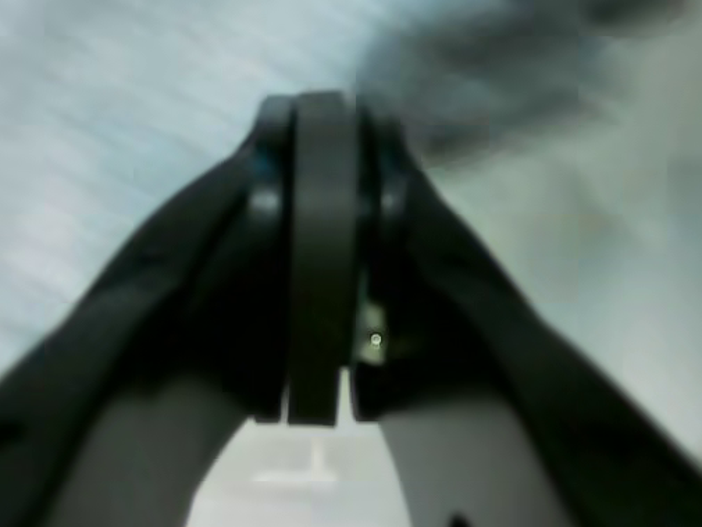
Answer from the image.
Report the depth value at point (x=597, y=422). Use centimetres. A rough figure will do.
~7 cm

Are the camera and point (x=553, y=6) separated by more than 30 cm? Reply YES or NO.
NO

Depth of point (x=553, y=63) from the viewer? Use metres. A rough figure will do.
~0.16 m

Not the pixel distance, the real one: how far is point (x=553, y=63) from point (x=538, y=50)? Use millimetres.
~4 mm

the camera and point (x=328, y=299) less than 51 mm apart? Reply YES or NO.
NO

